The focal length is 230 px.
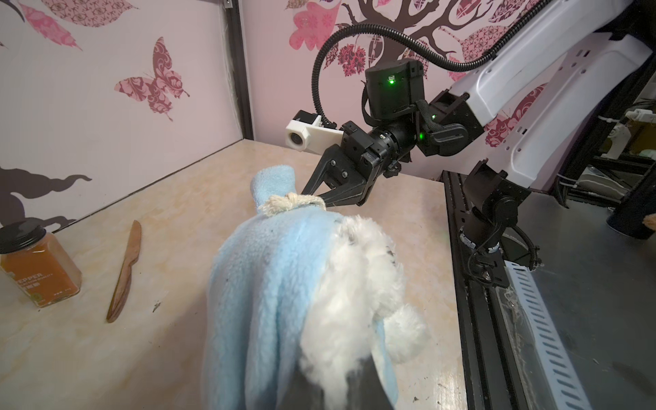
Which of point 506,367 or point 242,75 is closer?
point 506,367

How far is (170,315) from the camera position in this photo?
1.067 ft

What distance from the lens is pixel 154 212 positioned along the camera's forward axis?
0.50 metres

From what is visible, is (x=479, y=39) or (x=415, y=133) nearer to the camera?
(x=415, y=133)

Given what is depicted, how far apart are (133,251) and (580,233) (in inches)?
35.70

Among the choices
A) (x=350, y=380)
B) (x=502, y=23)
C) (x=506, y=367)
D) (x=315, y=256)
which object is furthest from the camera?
(x=502, y=23)

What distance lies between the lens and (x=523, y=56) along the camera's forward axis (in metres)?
0.27

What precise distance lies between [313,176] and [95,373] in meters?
0.32

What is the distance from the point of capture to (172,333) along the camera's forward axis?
12.10 inches

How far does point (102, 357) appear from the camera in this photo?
0.28 m

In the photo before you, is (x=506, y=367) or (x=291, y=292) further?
(x=506, y=367)

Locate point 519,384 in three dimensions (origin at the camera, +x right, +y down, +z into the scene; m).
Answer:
(0.230, 0.201, 0.279)

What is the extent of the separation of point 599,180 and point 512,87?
2.210 ft

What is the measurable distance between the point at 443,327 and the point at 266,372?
0.34 m

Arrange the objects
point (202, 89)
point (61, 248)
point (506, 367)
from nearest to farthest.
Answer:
1. point (506, 367)
2. point (61, 248)
3. point (202, 89)

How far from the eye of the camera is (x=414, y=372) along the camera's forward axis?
0.29 m

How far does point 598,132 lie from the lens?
533mm

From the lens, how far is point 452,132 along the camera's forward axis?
0.29 metres

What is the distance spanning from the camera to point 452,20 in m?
0.54

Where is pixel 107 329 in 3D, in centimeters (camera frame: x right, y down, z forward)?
(-28.6, 15.0, 30.8)

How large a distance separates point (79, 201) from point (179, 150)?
249 mm

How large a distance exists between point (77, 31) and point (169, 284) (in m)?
0.49

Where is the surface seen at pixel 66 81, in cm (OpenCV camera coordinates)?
(-50.5, -22.4, 44.1)
